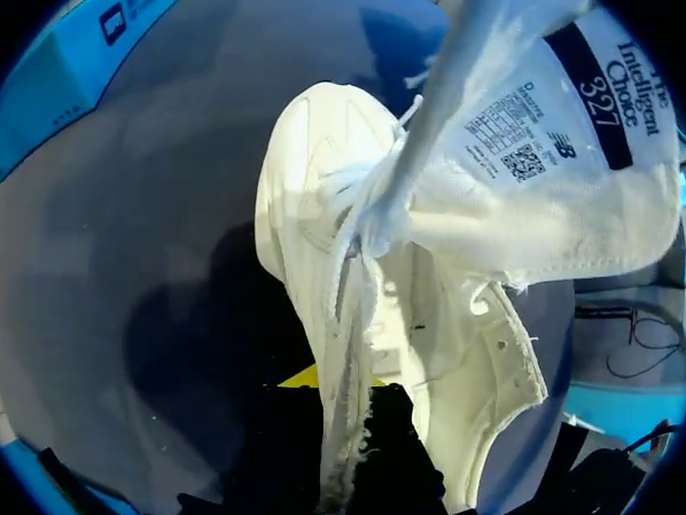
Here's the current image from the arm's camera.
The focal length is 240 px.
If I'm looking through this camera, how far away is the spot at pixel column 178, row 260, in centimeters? About 13.0 centimeters from the camera.
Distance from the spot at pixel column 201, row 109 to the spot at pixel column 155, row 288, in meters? About 0.147 meters, straight-line.
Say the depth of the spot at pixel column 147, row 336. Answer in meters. That's 0.115 meters.
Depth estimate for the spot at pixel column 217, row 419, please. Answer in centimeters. Roughly 11.8 centimeters.
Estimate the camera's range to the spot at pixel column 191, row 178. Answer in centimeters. Looks like 14.0 centimeters.
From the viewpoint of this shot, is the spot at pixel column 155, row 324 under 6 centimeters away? nope
